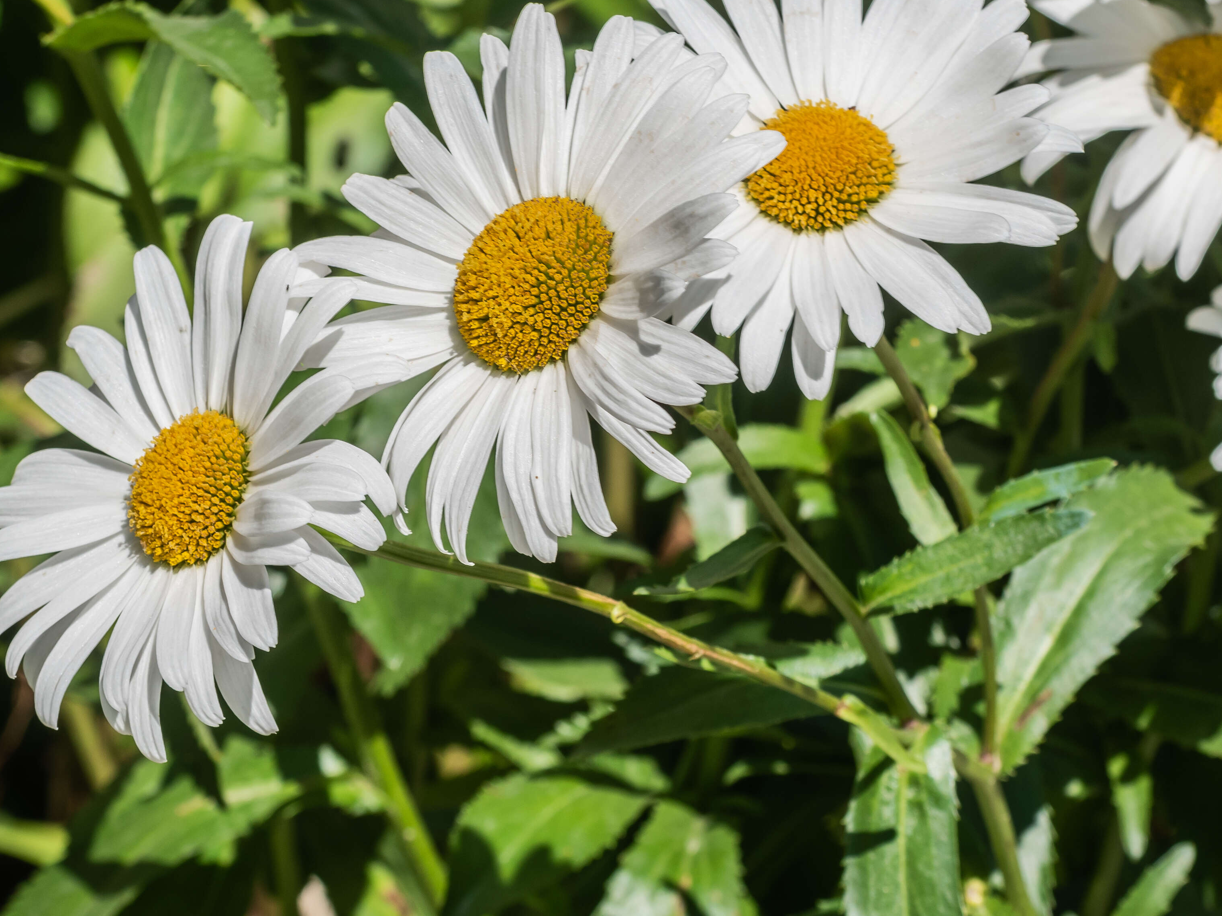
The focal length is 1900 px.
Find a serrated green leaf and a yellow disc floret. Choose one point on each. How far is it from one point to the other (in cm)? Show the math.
Serrated green leaf: pixel (1085, 598), depth ≈ 30.4 cm
Yellow disc floret: pixel (532, 282), depth ≈ 23.9 cm
Difference in the image plane ≈ 10.1 cm
Depth difference = 30.4 − 23.9 = 6.5 cm
Total distance = √(difference in the image plane² + depth difference²) = √(10.1² + 6.5²) = 12.0 cm
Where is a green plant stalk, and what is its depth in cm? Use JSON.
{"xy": [652, 632], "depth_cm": 24.4}
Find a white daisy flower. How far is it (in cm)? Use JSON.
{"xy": [542, 268], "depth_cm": 23.9}
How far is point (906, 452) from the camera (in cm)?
27.1
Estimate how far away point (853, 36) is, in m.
0.255
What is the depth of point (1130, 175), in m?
0.279
